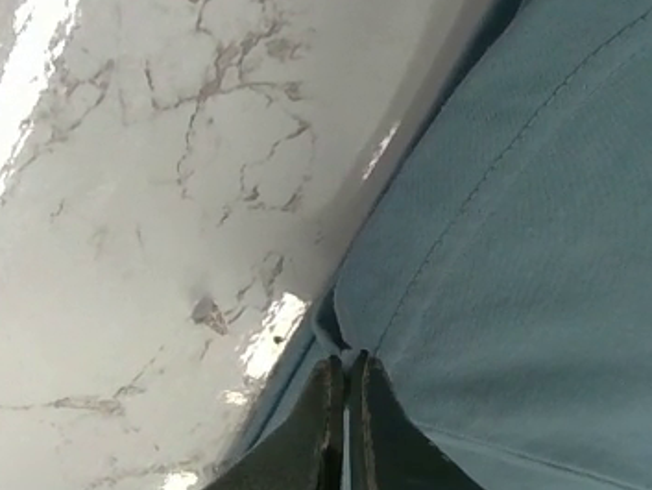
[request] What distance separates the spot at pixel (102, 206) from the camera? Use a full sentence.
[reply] The image puts the spot at pixel (102, 206) at a depth of 152mm.
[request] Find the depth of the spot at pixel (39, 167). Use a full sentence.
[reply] From where the picture was taken, the spot at pixel (39, 167) is about 147mm away.
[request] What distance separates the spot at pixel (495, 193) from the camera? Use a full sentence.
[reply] From where the picture was taken, the spot at pixel (495, 193) is about 157mm away.
